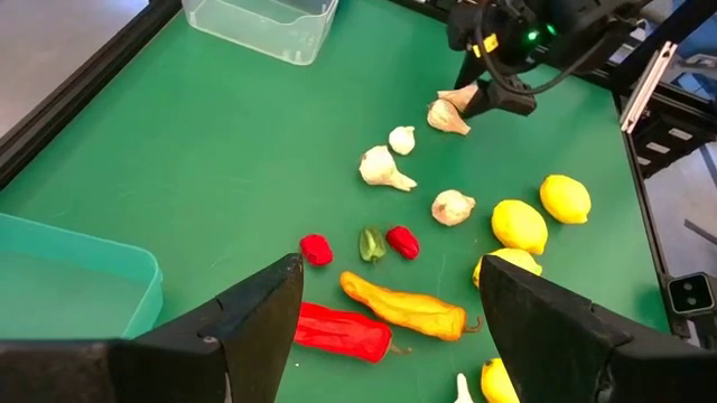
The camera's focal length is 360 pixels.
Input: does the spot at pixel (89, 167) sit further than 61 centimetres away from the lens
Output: nope
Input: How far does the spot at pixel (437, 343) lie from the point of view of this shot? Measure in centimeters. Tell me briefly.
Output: Estimated at 34.9 centimetres.
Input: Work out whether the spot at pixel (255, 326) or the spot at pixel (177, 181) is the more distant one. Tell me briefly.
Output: The spot at pixel (177, 181).
